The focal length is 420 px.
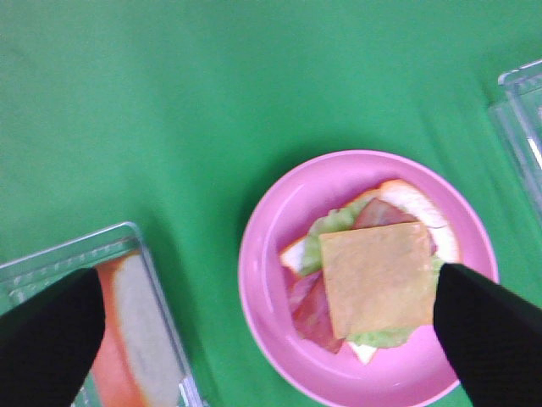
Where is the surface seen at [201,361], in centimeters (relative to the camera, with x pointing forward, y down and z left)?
(34.9, 14.6, 5.6)

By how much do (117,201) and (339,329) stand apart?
0.212 meters

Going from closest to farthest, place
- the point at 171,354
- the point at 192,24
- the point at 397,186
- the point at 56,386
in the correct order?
the point at 56,386 → the point at 171,354 → the point at 397,186 → the point at 192,24

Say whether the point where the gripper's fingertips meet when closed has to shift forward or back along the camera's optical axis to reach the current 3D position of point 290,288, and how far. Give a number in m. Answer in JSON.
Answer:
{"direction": "forward", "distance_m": 0.213}

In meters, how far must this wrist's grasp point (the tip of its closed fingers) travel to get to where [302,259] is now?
0.221

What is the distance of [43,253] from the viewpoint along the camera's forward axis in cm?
35.0

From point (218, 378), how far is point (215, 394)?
1.3 centimetres

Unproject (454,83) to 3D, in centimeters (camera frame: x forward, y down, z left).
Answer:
(39.4, -9.5, -17.3)

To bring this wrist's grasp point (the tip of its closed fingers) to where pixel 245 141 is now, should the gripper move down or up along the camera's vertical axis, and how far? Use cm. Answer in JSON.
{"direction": "up", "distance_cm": 7.1}

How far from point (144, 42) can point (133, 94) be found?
49 mm

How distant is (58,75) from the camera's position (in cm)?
37.1

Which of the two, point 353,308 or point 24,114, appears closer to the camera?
point 353,308

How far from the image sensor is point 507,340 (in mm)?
90

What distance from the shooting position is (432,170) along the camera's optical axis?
38.2 centimetres

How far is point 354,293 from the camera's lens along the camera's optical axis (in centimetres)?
33.0

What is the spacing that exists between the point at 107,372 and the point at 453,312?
0.243 metres

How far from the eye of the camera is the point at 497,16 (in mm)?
406

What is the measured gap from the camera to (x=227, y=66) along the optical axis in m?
0.383

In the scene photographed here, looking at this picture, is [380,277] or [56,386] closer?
[56,386]

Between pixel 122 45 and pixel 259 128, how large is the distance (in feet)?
0.473

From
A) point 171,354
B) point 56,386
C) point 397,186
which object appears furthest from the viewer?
point 397,186

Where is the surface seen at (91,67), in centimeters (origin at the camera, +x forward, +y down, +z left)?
(37.4, -10.4, 15.8)

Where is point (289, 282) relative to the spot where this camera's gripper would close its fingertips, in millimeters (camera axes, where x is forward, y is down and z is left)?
(224, 49, -16)

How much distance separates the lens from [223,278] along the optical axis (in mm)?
359

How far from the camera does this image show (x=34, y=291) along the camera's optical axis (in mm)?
346

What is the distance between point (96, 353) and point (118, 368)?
0.191 metres

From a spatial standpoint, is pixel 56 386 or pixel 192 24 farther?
pixel 192 24
